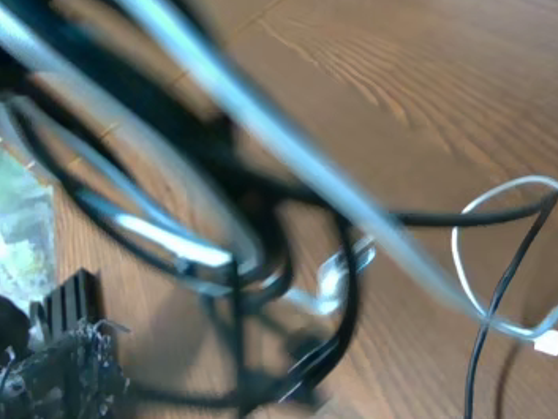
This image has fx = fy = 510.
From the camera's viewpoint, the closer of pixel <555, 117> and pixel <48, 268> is pixel <555, 117>.
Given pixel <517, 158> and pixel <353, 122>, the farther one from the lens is pixel <353, 122>.
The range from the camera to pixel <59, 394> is 0.090m.
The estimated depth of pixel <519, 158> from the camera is 0.404m.
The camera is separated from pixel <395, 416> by 0.333m.
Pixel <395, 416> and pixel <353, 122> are 0.327m apart.
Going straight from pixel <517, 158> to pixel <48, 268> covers 0.908m.
